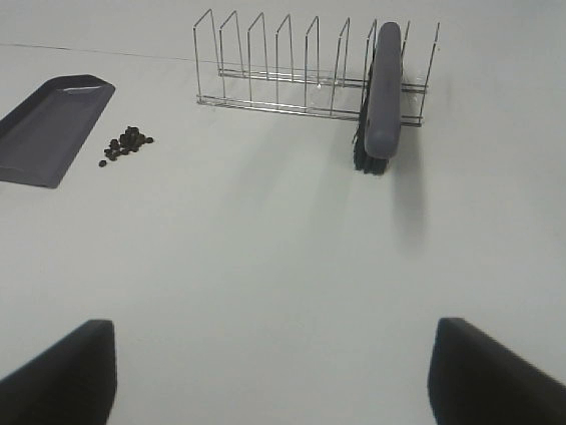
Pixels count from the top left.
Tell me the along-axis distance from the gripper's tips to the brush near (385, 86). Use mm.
379 mm
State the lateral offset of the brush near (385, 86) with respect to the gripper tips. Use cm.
11.2 cm right
